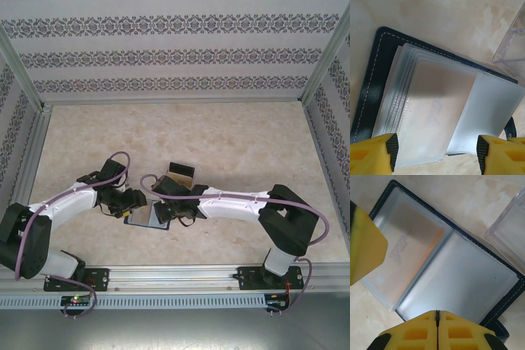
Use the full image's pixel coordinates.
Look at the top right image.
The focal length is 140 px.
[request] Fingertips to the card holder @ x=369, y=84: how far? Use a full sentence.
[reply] The separation between the fingertips and the card holder @ x=369, y=84 measures 57 mm.
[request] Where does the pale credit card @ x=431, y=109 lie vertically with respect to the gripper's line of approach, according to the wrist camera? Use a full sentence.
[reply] On the wrist cam picture, the pale credit card @ x=431, y=109 is away from where the fingers aim, vertically, by 9 mm up.
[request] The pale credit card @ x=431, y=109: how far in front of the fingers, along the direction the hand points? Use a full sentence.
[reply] Depth-wise, along the approach, the pale credit card @ x=431, y=109 lies in front of the fingers by 24 mm.
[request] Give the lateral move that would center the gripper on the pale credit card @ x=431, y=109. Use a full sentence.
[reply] Measured left/right from the fingertips, the pale credit card @ x=431, y=109 sits 5 mm left.
